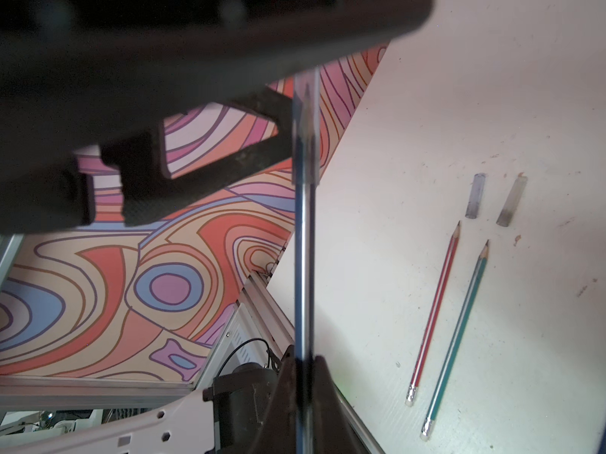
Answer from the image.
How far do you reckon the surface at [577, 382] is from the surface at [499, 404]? 5.5 cm
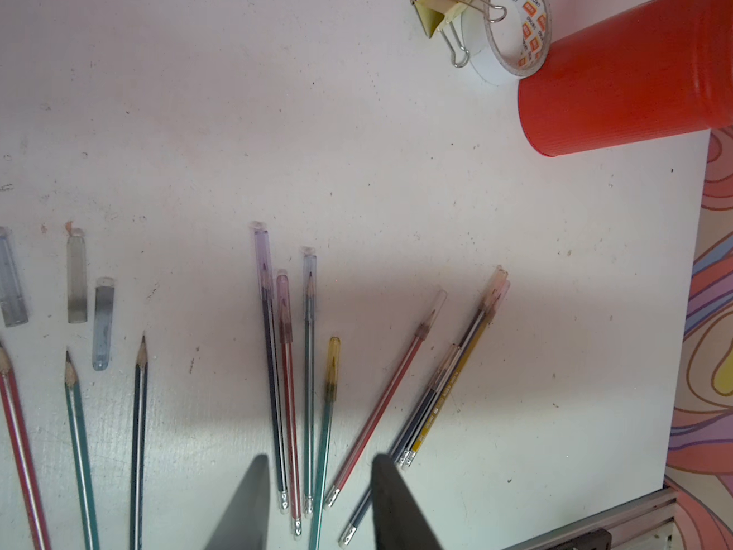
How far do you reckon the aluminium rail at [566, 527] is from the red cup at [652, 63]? 50.0 cm
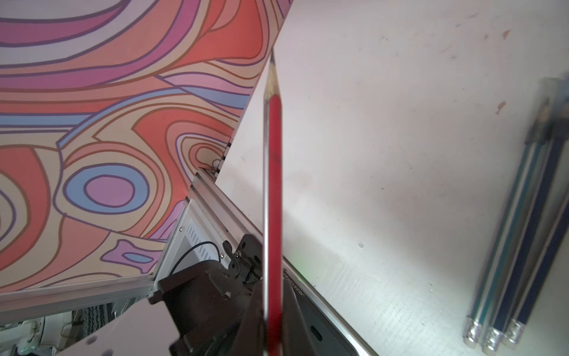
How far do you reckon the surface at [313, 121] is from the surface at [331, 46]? 10.9 cm
